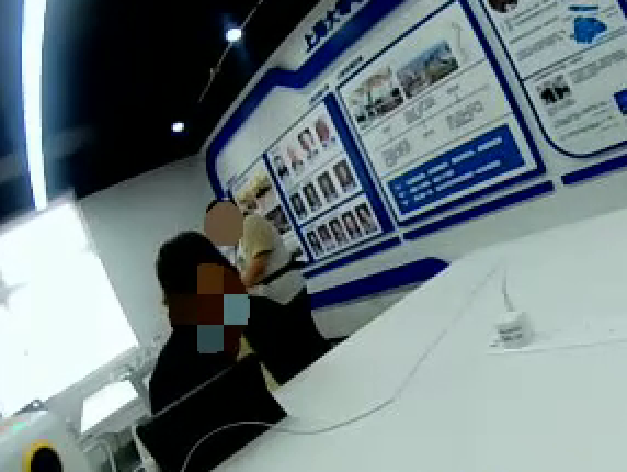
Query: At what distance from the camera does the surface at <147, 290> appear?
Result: 471.0 cm
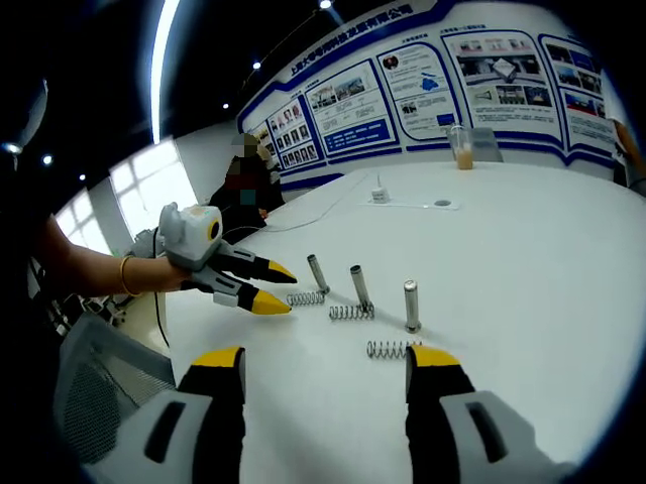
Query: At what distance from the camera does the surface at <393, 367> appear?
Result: 16.1 cm
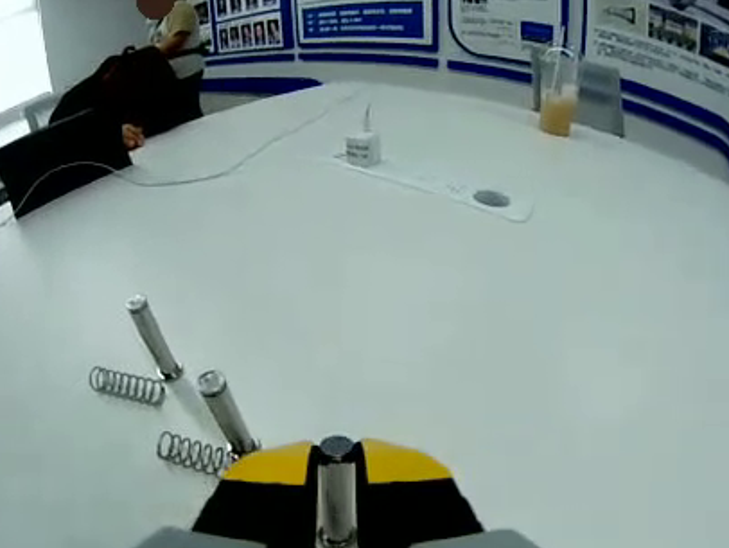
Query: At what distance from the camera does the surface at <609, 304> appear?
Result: 25.2 cm
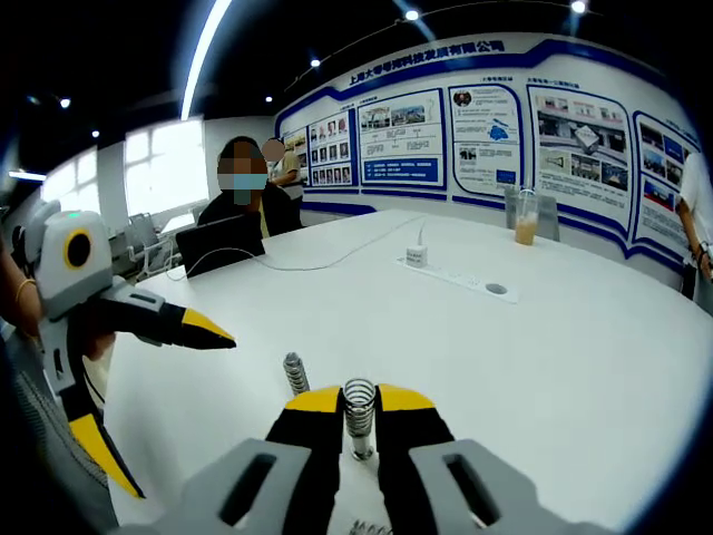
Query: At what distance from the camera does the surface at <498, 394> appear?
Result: 17.5 cm
